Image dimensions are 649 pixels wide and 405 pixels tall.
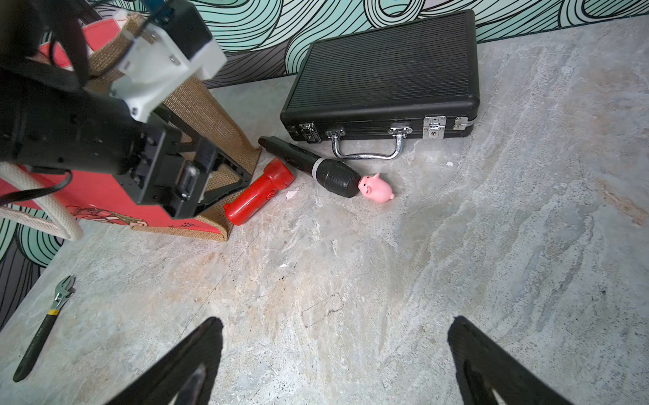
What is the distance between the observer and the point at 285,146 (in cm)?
39.9

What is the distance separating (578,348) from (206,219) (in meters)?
0.447

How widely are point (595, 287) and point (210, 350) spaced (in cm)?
33.3

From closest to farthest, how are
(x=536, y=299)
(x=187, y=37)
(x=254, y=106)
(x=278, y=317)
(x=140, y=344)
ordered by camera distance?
1. (x=187, y=37)
2. (x=536, y=299)
3. (x=278, y=317)
4. (x=140, y=344)
5. (x=254, y=106)

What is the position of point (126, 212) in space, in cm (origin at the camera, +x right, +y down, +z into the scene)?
(-28.2, 1.6, 31.4)

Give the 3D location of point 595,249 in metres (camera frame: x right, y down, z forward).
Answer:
(0.274, 0.048, 0.234)

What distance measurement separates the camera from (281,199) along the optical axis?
15.23 inches

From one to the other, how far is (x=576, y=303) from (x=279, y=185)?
373mm

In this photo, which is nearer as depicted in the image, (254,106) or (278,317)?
(278,317)

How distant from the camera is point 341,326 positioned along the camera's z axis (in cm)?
27.0

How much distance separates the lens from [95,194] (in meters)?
0.274

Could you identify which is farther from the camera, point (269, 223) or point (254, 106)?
point (254, 106)

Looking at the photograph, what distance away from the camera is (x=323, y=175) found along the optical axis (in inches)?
13.12

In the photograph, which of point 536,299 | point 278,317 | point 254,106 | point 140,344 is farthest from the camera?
point 254,106

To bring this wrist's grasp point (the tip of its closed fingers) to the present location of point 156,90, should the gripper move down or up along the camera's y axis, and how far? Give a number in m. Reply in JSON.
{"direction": "up", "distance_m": 0.129}

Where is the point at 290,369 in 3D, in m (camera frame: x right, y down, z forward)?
(-0.046, 0.184, 0.265)

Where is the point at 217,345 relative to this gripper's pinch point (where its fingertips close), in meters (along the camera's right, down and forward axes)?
(-0.048, 0.006, 0.000)

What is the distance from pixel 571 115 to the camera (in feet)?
1.006

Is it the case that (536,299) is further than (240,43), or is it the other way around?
(240,43)

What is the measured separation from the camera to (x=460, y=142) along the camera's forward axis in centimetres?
33.6

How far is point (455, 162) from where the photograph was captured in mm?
324

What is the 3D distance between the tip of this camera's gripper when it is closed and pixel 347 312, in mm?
196

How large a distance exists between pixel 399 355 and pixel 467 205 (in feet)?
0.609

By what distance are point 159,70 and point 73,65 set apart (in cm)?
4.6

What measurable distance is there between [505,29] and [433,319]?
0.495 m

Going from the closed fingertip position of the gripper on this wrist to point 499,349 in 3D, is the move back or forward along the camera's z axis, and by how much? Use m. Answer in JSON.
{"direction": "back", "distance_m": 0.021}

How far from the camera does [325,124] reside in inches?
14.78
